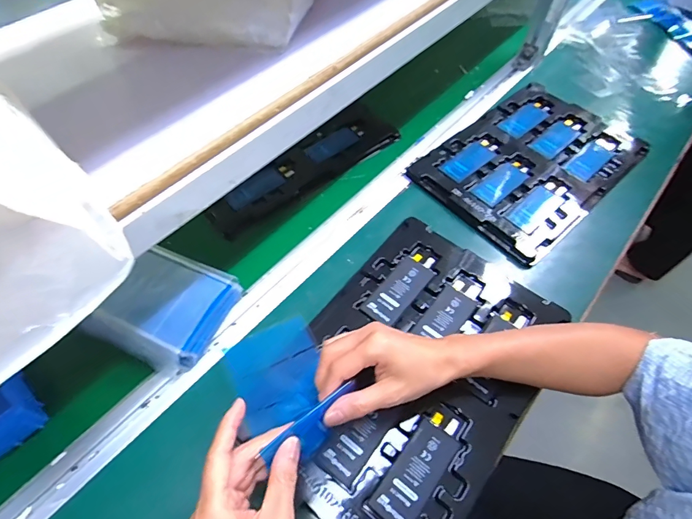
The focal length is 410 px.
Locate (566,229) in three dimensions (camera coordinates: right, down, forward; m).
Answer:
(0.306, -0.042, 0.565)

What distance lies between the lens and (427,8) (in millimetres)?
475

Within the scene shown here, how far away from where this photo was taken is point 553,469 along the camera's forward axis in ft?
1.874

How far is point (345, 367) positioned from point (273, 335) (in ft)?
0.454

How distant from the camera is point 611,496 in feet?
1.695

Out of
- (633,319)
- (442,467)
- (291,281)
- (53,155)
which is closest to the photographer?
(53,155)

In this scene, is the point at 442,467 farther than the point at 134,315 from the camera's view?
No

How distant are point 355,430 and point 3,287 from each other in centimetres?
30.5

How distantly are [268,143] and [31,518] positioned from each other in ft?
1.413

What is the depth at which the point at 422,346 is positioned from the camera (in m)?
0.366

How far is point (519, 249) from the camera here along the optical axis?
562 millimetres

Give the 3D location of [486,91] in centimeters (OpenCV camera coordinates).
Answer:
(25.8, -30.9, 75.2)

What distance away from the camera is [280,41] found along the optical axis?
1.297ft

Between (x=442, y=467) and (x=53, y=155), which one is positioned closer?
(x=53, y=155)

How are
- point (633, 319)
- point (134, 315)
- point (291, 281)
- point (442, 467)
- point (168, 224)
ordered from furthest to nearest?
point (633, 319) → point (291, 281) → point (134, 315) → point (442, 467) → point (168, 224)

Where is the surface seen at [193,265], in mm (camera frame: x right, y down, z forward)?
(-187, 8, 501)

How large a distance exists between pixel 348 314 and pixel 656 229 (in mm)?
1351

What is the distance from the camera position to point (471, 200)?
0.590m

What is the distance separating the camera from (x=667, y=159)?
679 mm

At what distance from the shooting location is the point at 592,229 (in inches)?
22.49

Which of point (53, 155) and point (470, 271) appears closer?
point (53, 155)

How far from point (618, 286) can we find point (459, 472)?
4.094 ft

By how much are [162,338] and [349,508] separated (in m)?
0.259
